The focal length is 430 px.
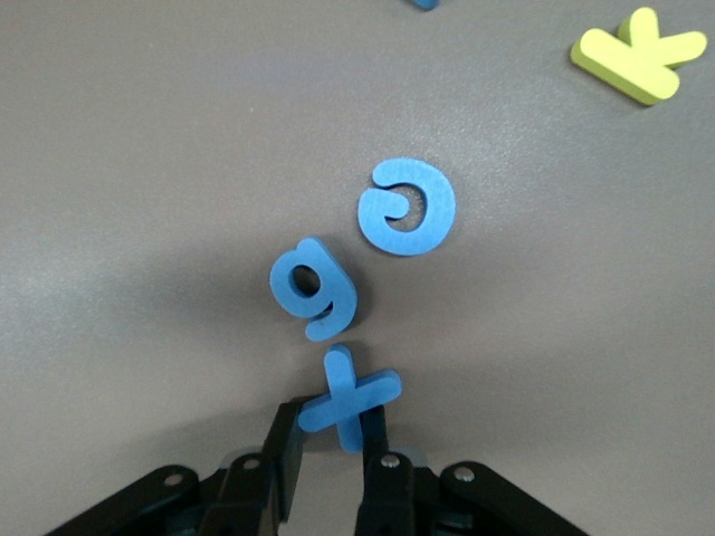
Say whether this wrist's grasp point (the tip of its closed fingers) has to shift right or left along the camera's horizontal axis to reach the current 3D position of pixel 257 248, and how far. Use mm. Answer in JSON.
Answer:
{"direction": "left", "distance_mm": 25}

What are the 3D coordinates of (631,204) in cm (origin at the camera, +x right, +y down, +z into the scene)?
(9.0, -2.2, 14.2)

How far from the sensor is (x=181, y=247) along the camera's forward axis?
0.497 feet

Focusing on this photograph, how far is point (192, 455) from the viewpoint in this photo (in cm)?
16.0

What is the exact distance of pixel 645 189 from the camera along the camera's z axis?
0.465ft

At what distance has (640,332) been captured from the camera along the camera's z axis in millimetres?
147

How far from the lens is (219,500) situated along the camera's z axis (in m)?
0.10

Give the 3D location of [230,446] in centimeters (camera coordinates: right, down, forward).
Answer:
(-4.8, 6.5, 15.9)

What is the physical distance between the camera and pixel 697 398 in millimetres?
148

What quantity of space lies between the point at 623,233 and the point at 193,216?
146mm

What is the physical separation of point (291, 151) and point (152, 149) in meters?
0.05

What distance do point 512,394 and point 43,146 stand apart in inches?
7.33

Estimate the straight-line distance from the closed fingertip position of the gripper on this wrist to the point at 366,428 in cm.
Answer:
2.8

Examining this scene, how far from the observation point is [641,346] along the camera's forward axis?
147 mm

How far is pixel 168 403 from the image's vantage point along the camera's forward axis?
0.518 ft

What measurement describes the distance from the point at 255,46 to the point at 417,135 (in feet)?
0.20

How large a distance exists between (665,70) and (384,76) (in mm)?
86

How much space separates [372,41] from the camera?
0.14 metres

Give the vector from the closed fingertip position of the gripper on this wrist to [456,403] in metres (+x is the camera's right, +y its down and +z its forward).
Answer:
(0.045, -0.012, -0.011)

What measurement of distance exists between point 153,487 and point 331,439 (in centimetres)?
6.5

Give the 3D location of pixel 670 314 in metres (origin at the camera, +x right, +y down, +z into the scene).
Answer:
(0.106, 0.015, 0.145)

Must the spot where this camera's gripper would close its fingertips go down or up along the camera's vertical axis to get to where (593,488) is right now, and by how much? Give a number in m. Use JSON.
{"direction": "down", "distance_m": 0.019}
